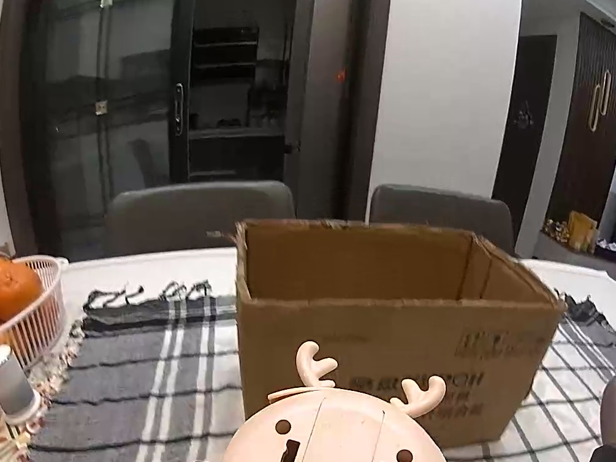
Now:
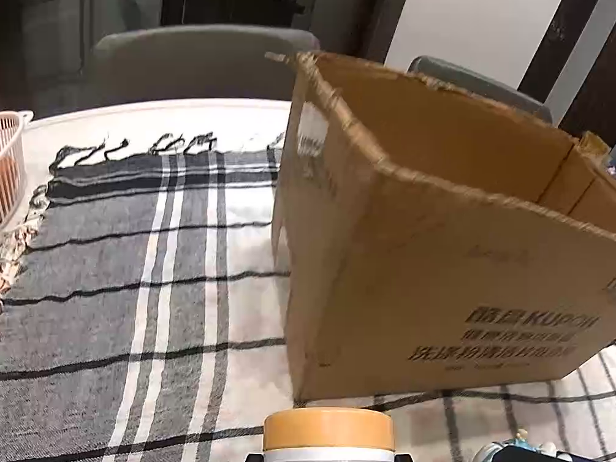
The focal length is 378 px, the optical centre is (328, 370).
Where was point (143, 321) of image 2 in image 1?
[151, 419]
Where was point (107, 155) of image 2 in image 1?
[127, 299]
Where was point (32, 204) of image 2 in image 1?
[71, 334]
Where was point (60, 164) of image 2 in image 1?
[91, 305]
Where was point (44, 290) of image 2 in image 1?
[81, 396]
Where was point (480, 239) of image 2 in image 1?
[321, 332]
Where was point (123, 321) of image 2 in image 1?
[137, 419]
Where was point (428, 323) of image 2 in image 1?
hidden
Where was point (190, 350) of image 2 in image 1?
[183, 438]
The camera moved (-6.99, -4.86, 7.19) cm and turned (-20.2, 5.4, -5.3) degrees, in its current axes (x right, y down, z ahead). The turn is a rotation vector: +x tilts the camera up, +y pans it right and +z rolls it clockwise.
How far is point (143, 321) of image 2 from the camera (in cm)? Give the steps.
Match in image 1: (151, 419)
Lens distortion: too large to triangulate
Estimated depth ≈ 22.2 cm
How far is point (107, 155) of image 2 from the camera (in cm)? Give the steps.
Match in image 1: (127, 299)
Lens distortion: too large to triangulate
Estimated depth ≈ 31.1 cm
